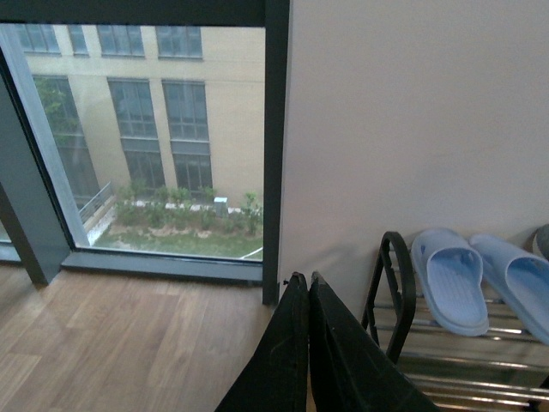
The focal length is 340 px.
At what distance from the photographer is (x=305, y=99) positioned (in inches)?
21.84

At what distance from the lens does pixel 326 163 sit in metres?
0.616

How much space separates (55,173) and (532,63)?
3.679 feet

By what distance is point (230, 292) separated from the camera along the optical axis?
3.295 ft

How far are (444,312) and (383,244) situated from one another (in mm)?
172

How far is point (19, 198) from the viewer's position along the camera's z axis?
3.043 ft

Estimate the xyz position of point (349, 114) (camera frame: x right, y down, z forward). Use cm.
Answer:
(12.3, -15.7, 55.7)

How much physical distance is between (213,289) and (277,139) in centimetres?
56.5

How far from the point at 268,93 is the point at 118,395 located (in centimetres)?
76.4

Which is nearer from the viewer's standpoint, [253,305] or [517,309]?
[517,309]

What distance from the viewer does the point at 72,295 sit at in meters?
0.993

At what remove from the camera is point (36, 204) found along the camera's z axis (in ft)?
3.194

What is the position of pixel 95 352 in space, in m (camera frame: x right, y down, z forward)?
(-0.462, 0.366, 0.878)

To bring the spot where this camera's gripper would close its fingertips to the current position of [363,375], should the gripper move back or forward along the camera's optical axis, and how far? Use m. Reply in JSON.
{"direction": "back", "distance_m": 0.040}

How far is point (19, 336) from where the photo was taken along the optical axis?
2.971ft

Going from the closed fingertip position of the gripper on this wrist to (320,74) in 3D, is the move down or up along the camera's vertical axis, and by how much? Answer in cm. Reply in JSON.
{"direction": "up", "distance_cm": 23.3}

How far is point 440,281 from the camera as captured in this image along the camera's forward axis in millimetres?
561

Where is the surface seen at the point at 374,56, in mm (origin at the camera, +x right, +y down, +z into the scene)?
(148, -228, 502)

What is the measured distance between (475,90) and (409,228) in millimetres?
268

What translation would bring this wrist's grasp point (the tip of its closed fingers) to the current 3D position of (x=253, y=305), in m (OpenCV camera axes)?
(-0.067, 0.245, 0.866)

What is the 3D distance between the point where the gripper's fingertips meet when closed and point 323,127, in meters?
0.507

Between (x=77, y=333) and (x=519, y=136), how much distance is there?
3.567ft

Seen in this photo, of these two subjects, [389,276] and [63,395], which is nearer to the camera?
[389,276]

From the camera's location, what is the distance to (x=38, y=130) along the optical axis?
91.0 centimetres

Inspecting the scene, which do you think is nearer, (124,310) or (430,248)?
(430,248)

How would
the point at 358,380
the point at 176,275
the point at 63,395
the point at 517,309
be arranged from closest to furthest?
the point at 358,380 < the point at 517,309 < the point at 63,395 < the point at 176,275

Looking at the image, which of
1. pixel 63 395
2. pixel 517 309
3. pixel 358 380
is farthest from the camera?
pixel 63 395
